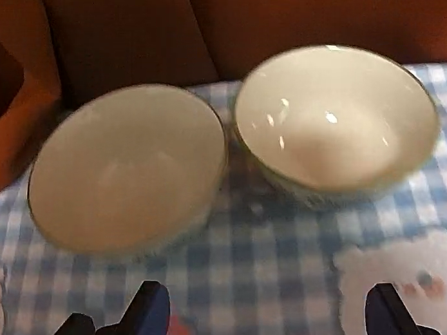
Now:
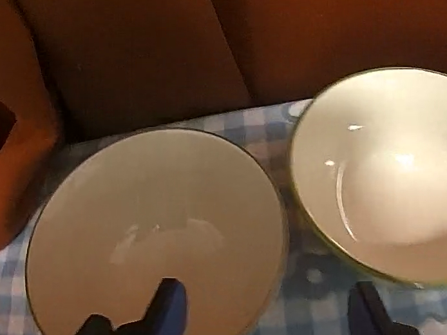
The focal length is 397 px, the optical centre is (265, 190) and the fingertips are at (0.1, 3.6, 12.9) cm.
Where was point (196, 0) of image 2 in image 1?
out of view
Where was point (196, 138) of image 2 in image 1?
[170, 94]
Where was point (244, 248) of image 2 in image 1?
[200, 184]
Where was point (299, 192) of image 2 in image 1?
[245, 141]
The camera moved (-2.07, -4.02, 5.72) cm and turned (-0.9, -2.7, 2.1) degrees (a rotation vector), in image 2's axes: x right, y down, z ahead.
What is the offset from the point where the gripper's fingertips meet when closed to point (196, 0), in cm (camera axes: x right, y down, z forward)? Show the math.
Same point in image 1: out of view, so can't triangulate
Depth ≈ 20.3 cm
Right of the camera ≈ -3.9 cm
Down from the camera ≈ -10.6 cm
Offset = (right, down, depth) - fingertips = (-3.9, -10.6, 20.3) - (0.1, 3.6, 12.9) = (-4.0, -14.2, 7.4) cm
If I closed now, would that point be between the fingertips? no
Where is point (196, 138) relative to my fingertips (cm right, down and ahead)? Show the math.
Same point in image 1: (170, 94)
Lens distortion: too large to triangulate
Depth ≈ 19.4 cm
Right of the camera = (x - centre x) × depth / focal length = (196 - 265) × 19.4 / 397 = -3.4 cm
Down from the camera = (y - centre y) × depth / focal length = (138 - 190) × 19.4 / 397 = -2.5 cm
Offset = (right, down, depth) - fingertips = (-3.4, -2.5, 19.4) - (0.1, 3.6, 12.9) = (-3.5, -6.1, 6.5) cm
If I closed now, would that point be between the fingertips? no
